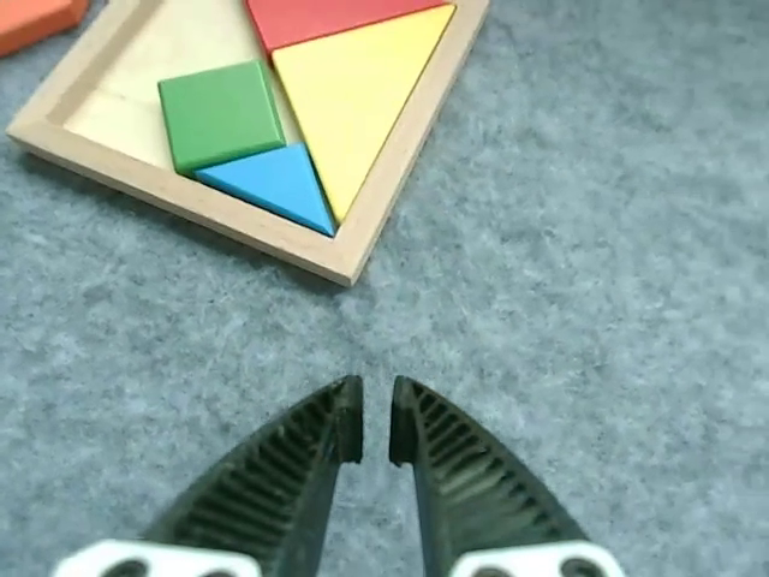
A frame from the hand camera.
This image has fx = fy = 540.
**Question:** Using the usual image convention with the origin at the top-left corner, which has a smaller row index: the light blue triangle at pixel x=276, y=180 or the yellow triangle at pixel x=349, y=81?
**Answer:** The yellow triangle

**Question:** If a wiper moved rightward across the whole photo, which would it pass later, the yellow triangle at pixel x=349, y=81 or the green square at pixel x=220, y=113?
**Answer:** The yellow triangle

